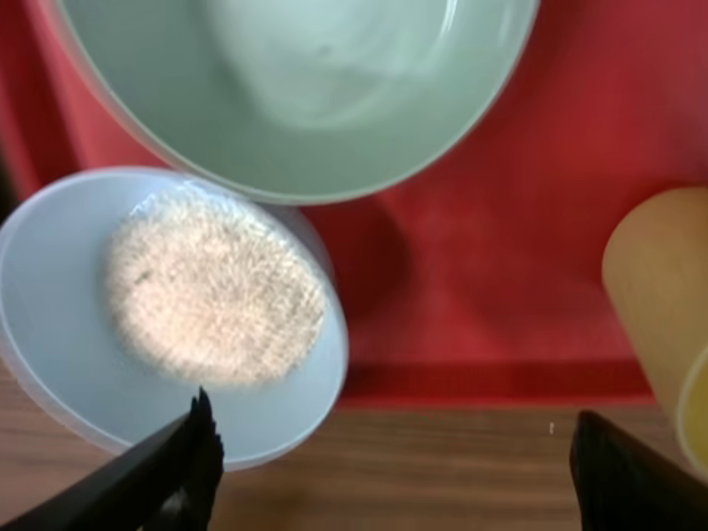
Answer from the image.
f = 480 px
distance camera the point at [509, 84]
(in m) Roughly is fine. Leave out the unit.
0.16
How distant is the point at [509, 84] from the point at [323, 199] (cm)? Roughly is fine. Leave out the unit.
8
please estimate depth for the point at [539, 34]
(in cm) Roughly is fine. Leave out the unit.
15
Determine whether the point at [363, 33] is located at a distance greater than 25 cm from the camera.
Nope
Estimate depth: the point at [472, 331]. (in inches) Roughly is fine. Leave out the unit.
8
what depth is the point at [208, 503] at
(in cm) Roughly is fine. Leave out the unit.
9
